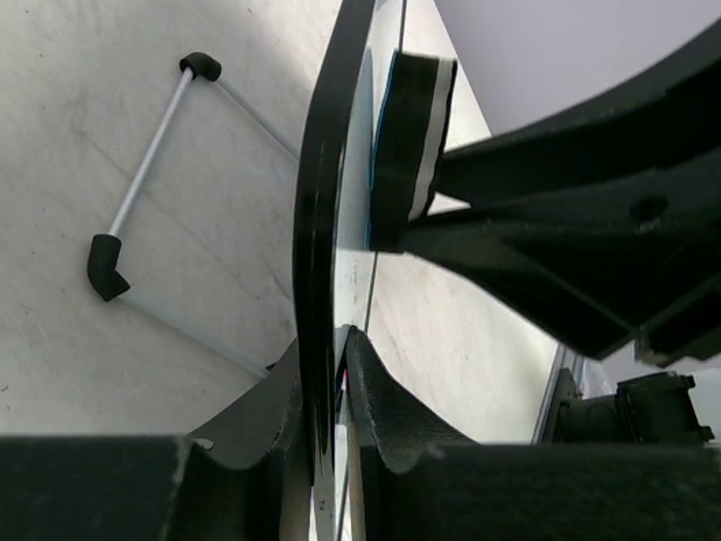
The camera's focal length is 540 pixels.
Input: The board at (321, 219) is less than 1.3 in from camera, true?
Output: no
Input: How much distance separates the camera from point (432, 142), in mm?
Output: 161 mm
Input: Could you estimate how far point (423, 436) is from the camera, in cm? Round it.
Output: 8 cm
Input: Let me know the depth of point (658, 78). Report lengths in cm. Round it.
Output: 16 cm
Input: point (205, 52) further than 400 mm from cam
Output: no
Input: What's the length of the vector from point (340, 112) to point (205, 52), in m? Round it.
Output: 0.26 m
